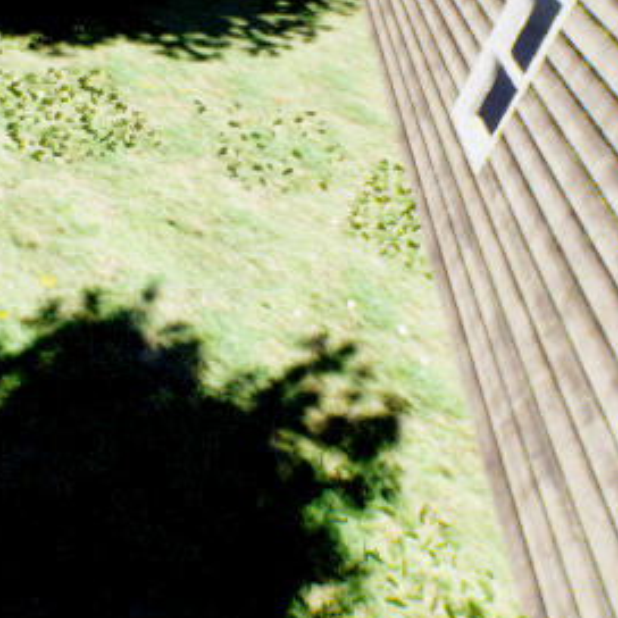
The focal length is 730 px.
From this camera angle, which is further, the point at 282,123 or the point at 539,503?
the point at 282,123

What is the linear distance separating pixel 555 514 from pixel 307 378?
1659 millimetres

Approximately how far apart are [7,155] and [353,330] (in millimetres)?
3198

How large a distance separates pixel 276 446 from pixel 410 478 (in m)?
0.88

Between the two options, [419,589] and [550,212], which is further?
[550,212]

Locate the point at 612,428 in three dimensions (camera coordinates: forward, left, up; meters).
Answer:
(4.21, -1.51, -0.54)

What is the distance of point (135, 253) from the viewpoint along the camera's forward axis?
556cm

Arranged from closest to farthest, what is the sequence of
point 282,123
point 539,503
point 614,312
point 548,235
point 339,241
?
point 614,312
point 539,503
point 548,235
point 339,241
point 282,123

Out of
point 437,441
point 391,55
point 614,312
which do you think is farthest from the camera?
point 391,55

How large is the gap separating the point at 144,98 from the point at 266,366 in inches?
136

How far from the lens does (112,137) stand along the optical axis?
651 centimetres

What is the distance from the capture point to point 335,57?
31.1 feet

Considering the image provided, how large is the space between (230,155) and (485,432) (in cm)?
334

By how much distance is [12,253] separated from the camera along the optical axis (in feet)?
16.7

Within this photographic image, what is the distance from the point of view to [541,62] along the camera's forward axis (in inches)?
215

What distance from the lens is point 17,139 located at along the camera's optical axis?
19.5 ft

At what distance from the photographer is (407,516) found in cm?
481

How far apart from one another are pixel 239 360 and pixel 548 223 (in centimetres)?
225

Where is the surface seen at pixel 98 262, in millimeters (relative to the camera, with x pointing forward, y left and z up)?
(5354, 1576, 350)

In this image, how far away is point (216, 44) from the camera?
8645 millimetres

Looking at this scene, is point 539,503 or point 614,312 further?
point 539,503

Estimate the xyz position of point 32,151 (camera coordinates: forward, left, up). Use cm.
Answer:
(596, 240, 135)

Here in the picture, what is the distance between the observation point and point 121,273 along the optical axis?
5.36 m
